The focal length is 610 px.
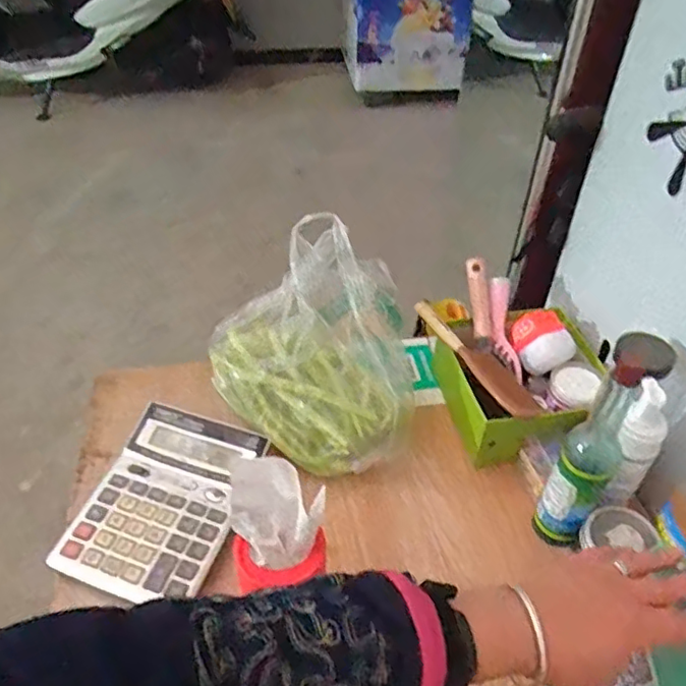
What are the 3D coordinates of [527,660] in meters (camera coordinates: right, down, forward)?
(0.110, 0.188, 0.364)

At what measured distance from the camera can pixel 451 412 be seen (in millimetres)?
714

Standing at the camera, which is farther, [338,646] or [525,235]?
[525,235]

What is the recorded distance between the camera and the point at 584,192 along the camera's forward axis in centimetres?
71.1

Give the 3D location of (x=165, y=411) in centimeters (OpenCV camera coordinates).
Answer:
(-19.6, 7.6, 67.7)

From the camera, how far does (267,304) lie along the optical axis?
705mm

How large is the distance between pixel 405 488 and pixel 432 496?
29mm

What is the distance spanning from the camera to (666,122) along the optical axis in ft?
1.829

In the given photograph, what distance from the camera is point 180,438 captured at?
0.665m

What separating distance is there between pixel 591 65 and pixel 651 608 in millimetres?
513

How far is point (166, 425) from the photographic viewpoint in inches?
26.38

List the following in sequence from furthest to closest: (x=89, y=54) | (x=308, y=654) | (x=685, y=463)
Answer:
(x=89, y=54)
(x=685, y=463)
(x=308, y=654)

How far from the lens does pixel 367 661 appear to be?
31.9 centimetres

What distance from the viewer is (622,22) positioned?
1.955 feet

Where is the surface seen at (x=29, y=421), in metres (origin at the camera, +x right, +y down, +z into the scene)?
(-0.745, 0.187, 1.455)

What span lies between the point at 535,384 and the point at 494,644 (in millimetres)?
430

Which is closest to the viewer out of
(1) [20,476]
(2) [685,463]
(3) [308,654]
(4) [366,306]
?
(3) [308,654]

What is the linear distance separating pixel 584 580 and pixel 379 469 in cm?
28.3

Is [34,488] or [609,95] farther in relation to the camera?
[34,488]

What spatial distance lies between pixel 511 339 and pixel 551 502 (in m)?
0.206

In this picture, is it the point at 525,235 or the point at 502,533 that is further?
the point at 525,235

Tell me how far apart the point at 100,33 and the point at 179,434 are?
7.714ft

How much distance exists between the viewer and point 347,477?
2.144 feet
